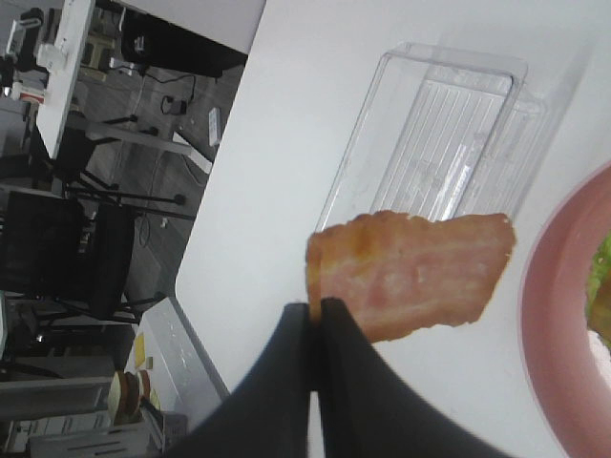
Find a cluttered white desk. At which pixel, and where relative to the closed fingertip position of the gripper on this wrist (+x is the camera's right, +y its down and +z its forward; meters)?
[70,39], offset (-0.915, -0.699, 1.755)

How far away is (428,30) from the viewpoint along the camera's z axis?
0.434 m

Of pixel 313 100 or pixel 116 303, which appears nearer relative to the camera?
pixel 313 100

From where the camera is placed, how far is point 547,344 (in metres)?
0.288

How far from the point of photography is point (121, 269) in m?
2.027

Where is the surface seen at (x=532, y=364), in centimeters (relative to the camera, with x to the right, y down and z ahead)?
(13.3, 9.0, 28.3)

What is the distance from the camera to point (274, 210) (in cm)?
58.4

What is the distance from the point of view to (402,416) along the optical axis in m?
0.070

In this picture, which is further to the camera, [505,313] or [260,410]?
[505,313]

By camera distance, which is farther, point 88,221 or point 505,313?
point 88,221

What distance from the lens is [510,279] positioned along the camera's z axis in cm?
33.4

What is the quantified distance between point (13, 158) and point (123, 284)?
1255 millimetres

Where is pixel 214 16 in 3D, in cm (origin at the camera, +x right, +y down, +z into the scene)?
(-12.6, -27.0, 66.6)

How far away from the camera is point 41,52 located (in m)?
1.917

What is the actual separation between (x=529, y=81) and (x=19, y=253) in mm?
2243

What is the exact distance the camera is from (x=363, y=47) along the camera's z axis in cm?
50.0

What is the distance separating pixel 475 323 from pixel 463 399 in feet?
0.179

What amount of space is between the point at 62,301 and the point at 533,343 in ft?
7.584
